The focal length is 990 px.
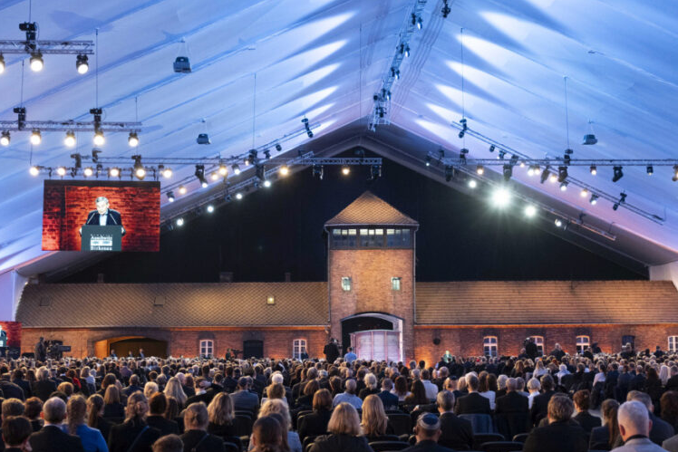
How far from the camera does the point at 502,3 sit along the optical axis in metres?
22.7

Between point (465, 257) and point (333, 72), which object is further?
point (465, 257)

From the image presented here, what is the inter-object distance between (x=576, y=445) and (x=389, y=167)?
4206 cm

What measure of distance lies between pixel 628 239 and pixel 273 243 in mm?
17557

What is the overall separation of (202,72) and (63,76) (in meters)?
4.20

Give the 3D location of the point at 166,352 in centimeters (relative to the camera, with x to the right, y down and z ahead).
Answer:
(-813, 598, 4708)

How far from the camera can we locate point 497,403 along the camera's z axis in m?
13.9

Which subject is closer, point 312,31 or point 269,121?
point 312,31

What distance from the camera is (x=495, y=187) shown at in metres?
48.3

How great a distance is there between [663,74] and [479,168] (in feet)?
33.4

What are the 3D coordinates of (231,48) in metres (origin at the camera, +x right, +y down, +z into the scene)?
(-2.50, -4.15, 23.20)

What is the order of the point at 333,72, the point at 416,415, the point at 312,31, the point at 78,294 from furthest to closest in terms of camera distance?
the point at 78,294 → the point at 333,72 → the point at 312,31 → the point at 416,415

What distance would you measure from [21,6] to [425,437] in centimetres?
1193

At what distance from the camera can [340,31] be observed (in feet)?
85.6

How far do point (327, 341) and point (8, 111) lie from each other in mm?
26663

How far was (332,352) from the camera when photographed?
3598cm

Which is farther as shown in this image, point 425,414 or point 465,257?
point 465,257

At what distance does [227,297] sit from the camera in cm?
4800

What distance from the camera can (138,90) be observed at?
23.8 metres

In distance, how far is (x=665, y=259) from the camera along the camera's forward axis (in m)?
47.2

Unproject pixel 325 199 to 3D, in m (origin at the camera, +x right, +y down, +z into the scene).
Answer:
(-0.67, -1.35, 50.68)

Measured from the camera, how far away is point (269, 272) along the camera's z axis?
5037 cm

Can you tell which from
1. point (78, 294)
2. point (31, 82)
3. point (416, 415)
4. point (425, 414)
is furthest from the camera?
point (78, 294)
